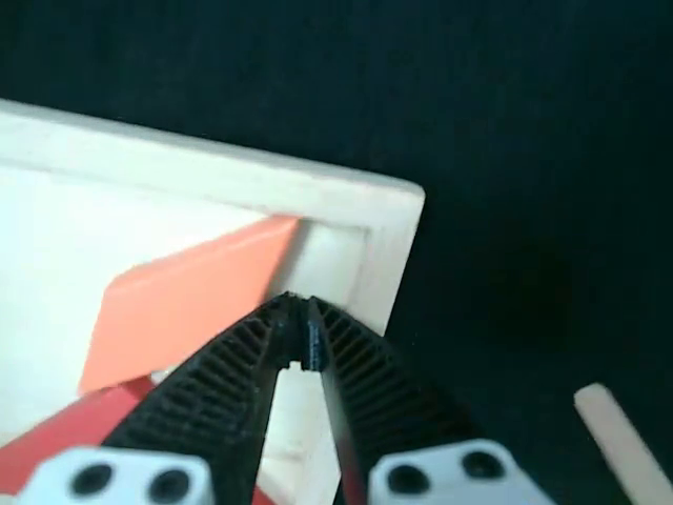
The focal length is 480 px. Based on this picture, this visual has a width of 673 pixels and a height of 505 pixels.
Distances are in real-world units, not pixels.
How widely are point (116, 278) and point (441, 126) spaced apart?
3.48 inches

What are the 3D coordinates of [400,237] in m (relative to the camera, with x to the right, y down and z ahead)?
(0.017, -0.002, 0.113)

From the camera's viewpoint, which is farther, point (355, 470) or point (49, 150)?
point (49, 150)

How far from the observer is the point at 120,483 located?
71 millimetres

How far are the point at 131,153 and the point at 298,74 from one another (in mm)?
41

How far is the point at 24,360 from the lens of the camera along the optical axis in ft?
0.445

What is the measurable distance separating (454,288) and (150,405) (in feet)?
0.247

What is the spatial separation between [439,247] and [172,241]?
0.066 meters

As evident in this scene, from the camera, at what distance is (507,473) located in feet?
0.244

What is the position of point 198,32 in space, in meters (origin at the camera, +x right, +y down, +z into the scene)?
(-0.027, -0.044, 0.100)

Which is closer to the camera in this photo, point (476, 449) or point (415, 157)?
point (476, 449)

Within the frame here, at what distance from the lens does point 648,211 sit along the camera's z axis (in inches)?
4.43

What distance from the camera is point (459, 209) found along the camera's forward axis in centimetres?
11.3

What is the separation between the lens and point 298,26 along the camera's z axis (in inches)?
3.89

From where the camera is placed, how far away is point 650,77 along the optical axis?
0.330 feet

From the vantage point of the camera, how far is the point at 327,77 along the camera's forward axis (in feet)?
0.336

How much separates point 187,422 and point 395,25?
87 mm

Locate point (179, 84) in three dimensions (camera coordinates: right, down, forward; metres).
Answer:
(-0.033, -0.035, 0.104)

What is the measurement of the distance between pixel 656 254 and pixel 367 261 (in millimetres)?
70

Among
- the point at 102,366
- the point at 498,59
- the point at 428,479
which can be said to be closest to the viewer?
the point at 428,479

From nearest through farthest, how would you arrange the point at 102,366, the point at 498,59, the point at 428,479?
the point at 428,479 < the point at 498,59 < the point at 102,366

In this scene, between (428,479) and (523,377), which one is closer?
(428,479)

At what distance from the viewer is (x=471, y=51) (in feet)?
0.327
